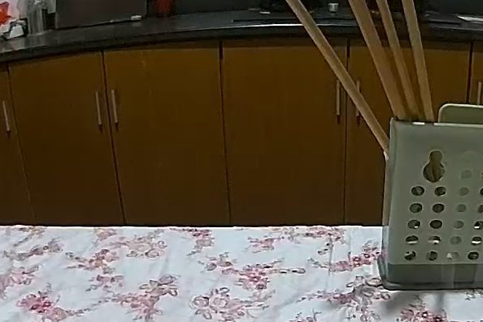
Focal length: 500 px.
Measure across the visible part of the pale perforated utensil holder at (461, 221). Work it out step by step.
Physical span: about 15.7 cm
Opposite edges: (459, 287), (475, 106)
Span in the image = sqrt((475 - 459)^2 + (287 - 106)^2) = 182 px
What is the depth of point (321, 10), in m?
1.526
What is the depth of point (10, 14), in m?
1.799
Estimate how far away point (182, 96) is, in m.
1.468
